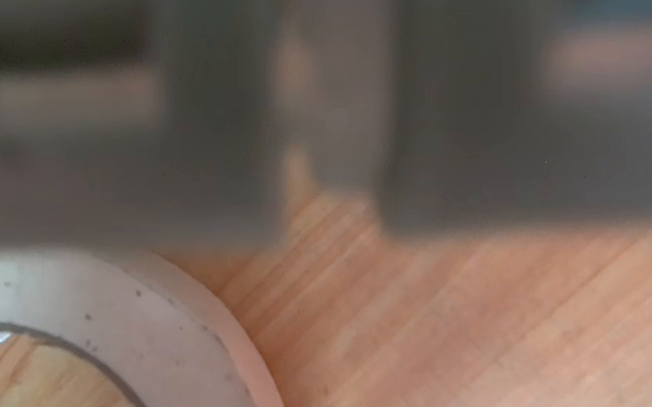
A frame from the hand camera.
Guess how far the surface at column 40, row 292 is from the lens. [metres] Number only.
0.089

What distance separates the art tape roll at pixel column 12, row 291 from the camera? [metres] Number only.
0.088

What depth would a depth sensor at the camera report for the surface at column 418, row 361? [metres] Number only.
0.129

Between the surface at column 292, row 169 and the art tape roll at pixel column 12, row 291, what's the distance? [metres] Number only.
0.072

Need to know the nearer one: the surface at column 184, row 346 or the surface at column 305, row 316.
surface at column 184, row 346

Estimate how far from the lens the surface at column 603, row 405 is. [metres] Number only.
0.132

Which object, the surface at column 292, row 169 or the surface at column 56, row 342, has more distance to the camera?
surface at column 292, row 169

